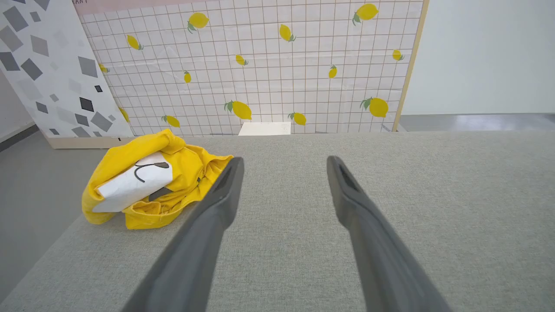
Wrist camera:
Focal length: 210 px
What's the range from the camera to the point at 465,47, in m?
0.886

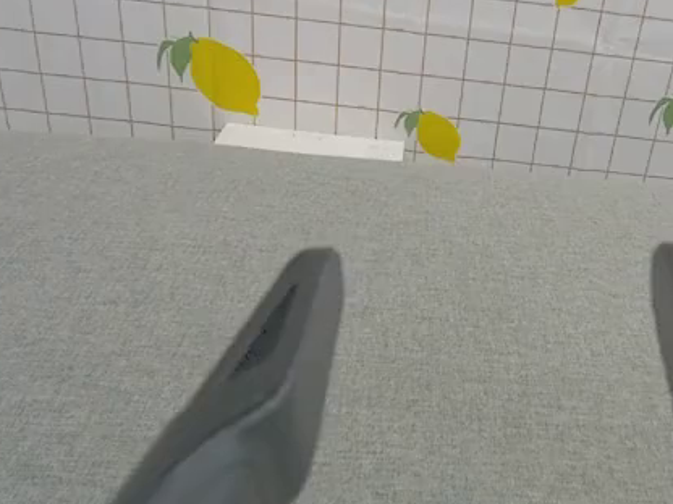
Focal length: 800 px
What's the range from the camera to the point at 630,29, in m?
0.848

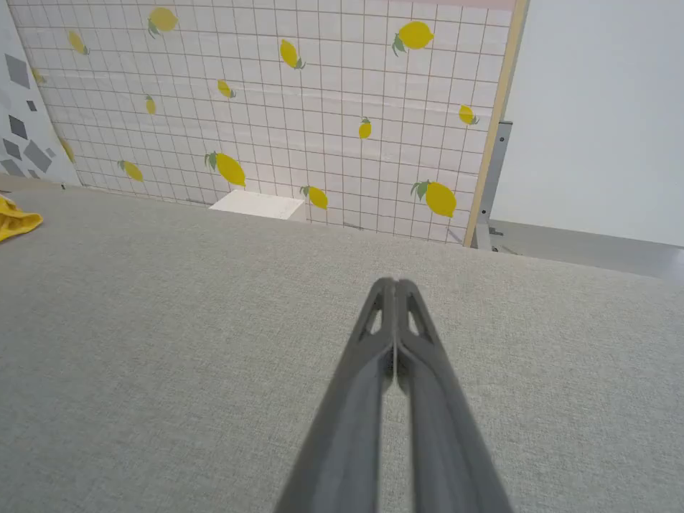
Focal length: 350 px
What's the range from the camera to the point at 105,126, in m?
1.071

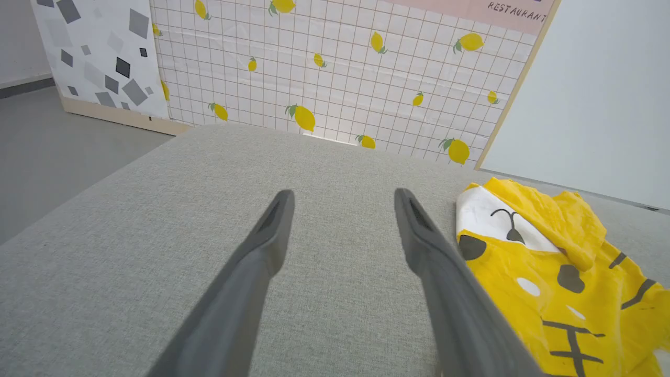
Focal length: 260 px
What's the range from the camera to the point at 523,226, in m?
0.270

